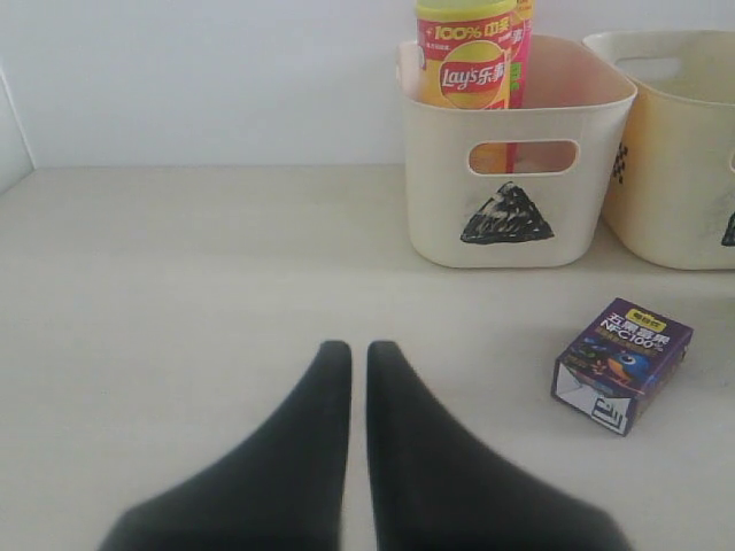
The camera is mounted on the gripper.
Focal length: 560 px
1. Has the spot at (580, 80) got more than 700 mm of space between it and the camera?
No
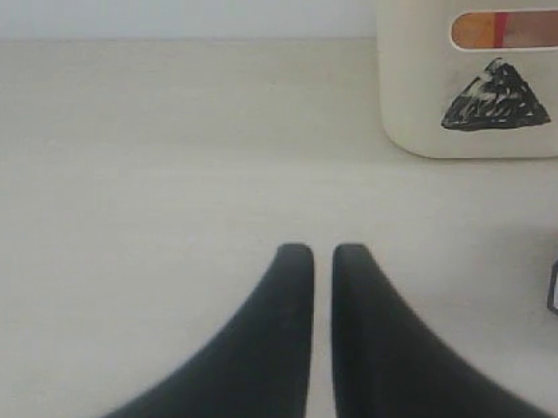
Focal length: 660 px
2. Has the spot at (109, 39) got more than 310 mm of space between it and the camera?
Yes
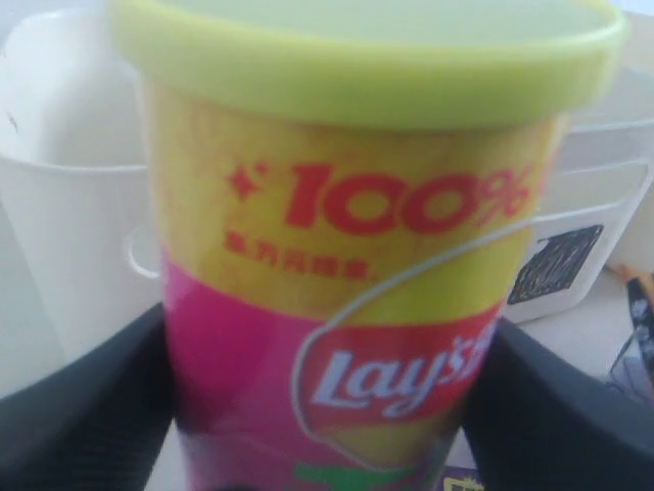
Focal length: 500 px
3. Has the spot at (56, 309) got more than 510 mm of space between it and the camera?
No
